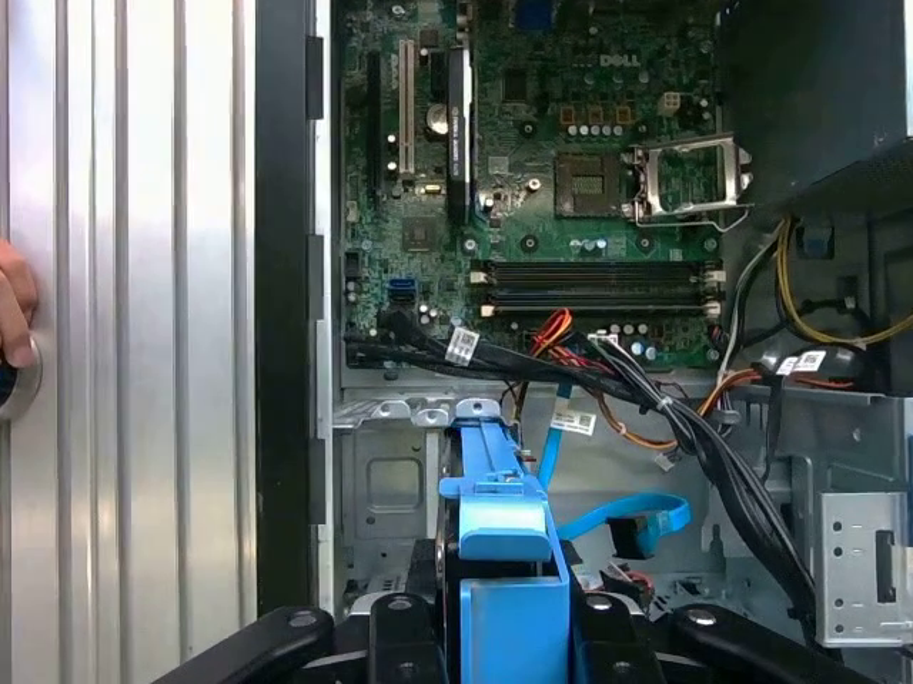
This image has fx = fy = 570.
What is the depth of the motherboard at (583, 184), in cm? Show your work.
Actual size ≈ 24.2 cm
Opposite edges: (345, 184), (722, 184)
Size in the image = 722 − 345 = 377 px
Depth = focal length × actual size / size in the image = 570 × 24.2 / 377 = 36.6 cm
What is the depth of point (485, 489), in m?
0.132
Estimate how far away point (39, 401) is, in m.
0.377
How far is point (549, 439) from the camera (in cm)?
32.4
